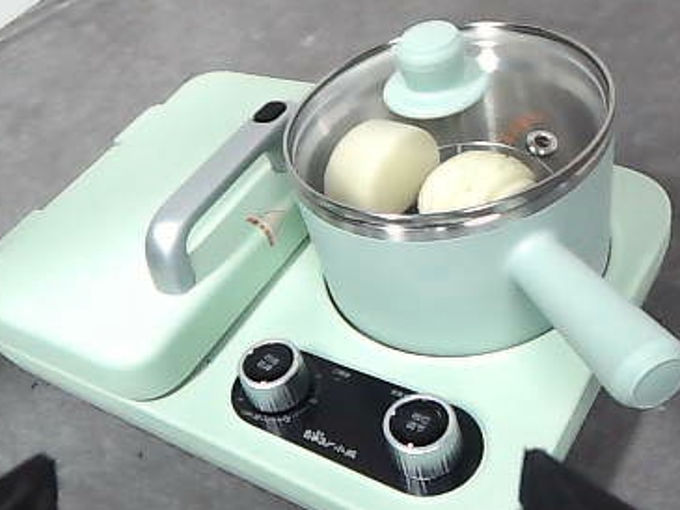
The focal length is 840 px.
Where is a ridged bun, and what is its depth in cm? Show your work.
Position in the image: (477, 179)
Opposite edges: (422, 187), (529, 171)
Size in pixels = sqrt((529 - 422)^2 + (187 - 171)^2) = 108 px
Actual size ≈ 5.3 cm
Depth = focal length * actual size / size in pixels = 840 * 5.3 / 108 = 41.2 cm
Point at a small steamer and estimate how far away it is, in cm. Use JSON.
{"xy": [457, 272], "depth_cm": 37.2}
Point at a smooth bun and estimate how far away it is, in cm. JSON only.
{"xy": [380, 164], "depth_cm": 43.0}
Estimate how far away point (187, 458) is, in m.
0.484
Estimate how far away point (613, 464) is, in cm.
41.2
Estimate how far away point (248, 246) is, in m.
0.470
